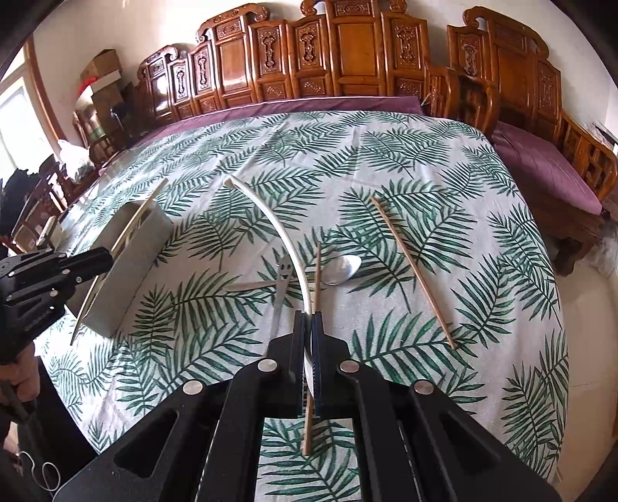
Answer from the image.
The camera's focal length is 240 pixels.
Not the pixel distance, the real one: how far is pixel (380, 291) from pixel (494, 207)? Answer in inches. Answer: Pixel (380, 291) and pixel (494, 207) sit about 9.1 inches from each other.
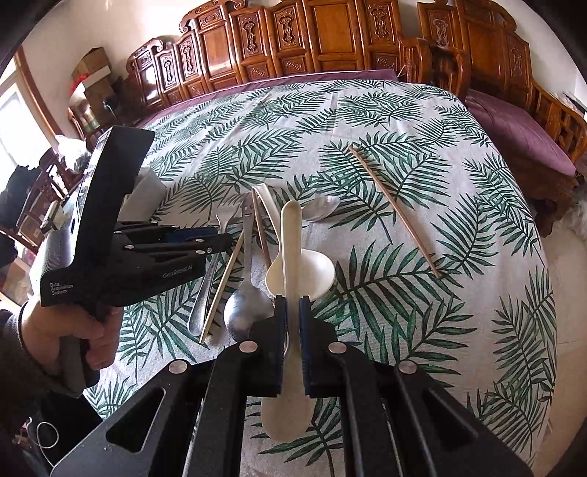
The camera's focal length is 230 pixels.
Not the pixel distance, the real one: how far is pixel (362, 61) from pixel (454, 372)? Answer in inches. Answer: Pixel (362, 61) and pixel (454, 372) sit about 50.0 inches from each other.
